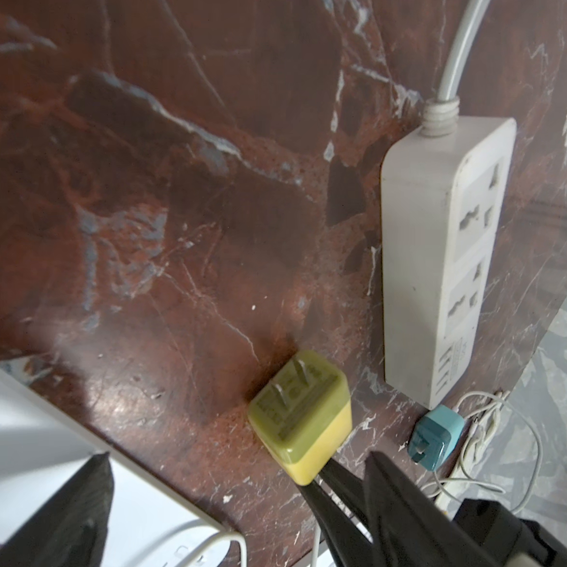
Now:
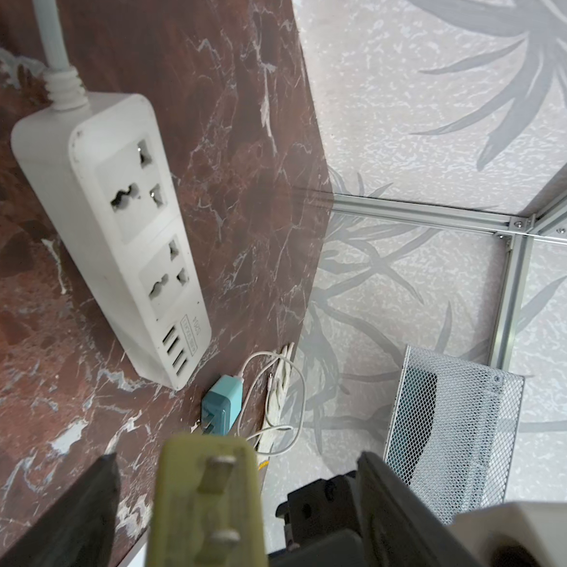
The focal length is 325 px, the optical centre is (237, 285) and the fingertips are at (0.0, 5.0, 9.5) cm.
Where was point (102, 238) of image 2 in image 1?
[442, 254]
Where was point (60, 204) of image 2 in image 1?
[409, 220]
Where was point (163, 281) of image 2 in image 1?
[460, 302]
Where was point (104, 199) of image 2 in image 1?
[457, 219]
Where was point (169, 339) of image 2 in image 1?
[444, 358]
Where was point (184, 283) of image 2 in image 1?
[472, 306]
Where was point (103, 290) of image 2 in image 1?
[402, 298]
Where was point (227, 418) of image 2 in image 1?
[442, 452]
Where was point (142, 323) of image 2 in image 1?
[434, 338]
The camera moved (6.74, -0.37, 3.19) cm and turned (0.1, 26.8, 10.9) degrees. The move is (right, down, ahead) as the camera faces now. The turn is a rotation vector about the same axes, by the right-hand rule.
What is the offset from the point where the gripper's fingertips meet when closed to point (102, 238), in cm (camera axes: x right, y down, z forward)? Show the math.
Match in image 1: (442, 254)
Lens distortion: small
Without the rotation = (442, 254) rotated by (-0.1, -26.8, -10.9) degrees = (261, 240)
Disparity in x = 261 - 102 = 159 px
Pixels from centre = 261 - 237 = 24 px
Depth = (focal length * move right - pixels from centre * move ahead) / disparity = (325 * 6.74 - 24 * 3.19) / 159 = (2190.5 - 76.56) / 159 = 2113.94 / 159 = 13.3 cm
Right of the camera = (x - centre x) * depth / focal length = (102 - 237) * 13.3 / 325 = -5.5 cm
Down from the camera = (y - centre y) * depth / focal length = (238 - 285) * 13.3 / 325 = -1.9 cm
Offset = (right, down, depth) - fingertips = (-5.5, -1.9, 13.3) - (0.0, 5.0, 9.5) = (-5.5, -6.9, 3.8) cm
Between the fingers? no
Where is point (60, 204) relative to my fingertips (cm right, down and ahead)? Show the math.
Match in image 1: (409, 220)
Lens distortion: small
Without the rotation = (409, 220) rotated by (-0.1, -26.8, -10.9) degrees = (231, 213)
Disparity in x = 231 - 60 = 171 px
Pixels from centre = 231 - 237 = -6 px
Depth = (focal length * move right - pixels from centre * move ahead) / disparity = (325 * 6.74 - (-6) * 3.19) / 171 = (2190.5 - (-19.14)) / 171 = 2209.64 / 171 = 12.9 cm
Right of the camera ≈ -7.0 cm
Down from the camera ≈ -3.0 cm
Offset = (right, down, depth) - fingertips = (-7.0, -3.0, 12.9) - (0.0, 5.0, 9.5) = (-7.0, -8.0, 3.4) cm
Between the fingers? no
